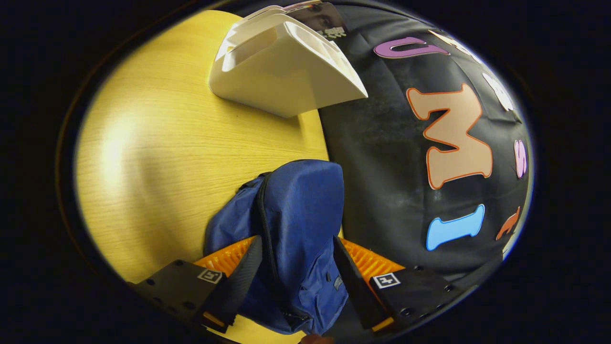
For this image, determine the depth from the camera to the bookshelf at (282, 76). Looks like 15.4 cm.
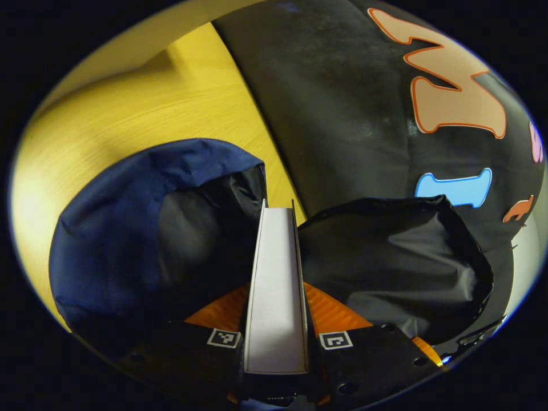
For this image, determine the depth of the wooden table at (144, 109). Looks like 12.7 cm.
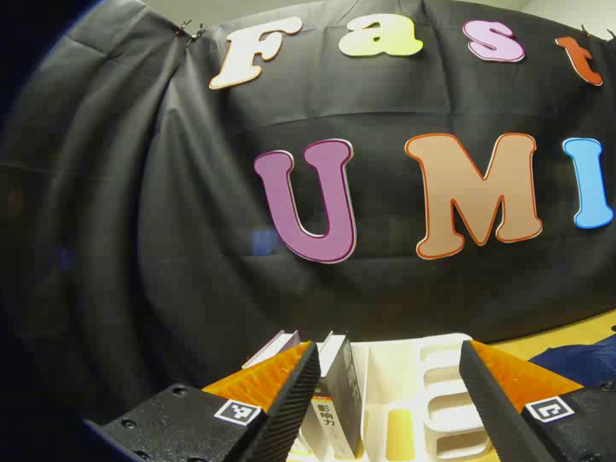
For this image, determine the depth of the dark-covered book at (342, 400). Looks like 30.8 cm.
